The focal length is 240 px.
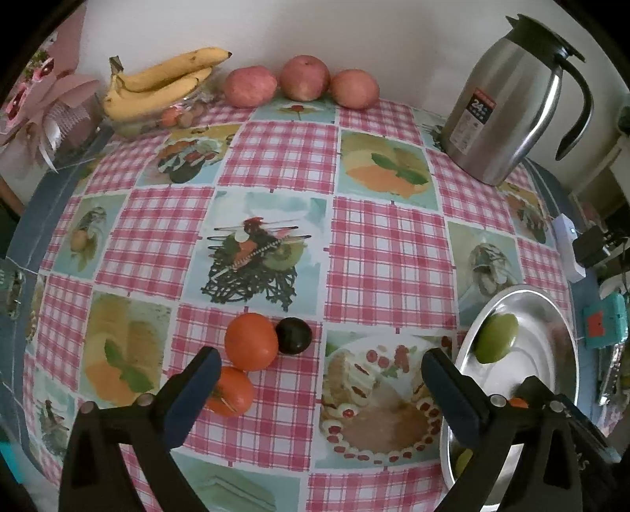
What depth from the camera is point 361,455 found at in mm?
150

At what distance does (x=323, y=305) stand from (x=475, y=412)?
0.472 feet

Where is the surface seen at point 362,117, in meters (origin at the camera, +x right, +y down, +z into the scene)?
(0.063, -0.231, 0.292)

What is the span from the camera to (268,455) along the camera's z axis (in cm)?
14.5

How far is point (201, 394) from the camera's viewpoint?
8.1 centimetres

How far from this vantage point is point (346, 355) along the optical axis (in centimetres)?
18.0

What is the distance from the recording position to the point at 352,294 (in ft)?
0.65

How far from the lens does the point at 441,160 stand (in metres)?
0.28

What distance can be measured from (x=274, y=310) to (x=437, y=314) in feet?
0.47

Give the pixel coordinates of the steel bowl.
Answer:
(551,310)

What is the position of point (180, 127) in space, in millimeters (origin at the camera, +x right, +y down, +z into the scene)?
(-205, -220, 263)

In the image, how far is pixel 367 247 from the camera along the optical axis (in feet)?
0.70

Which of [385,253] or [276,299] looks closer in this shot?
[276,299]

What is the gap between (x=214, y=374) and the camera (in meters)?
0.09

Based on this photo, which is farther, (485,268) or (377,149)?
(377,149)

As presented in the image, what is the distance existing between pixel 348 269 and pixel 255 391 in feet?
0.41

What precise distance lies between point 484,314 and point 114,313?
13.20 inches

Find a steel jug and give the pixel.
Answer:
[507,110]

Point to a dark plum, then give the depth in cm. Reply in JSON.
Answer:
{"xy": [293, 336], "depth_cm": 16.3}
